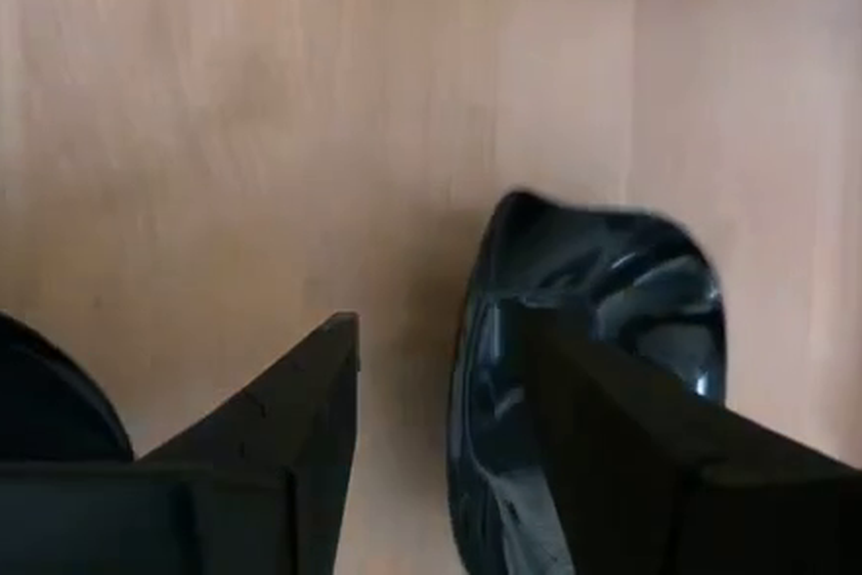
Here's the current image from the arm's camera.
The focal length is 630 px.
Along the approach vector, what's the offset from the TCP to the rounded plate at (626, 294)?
1.3 inches.
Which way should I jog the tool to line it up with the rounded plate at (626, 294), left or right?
Right.
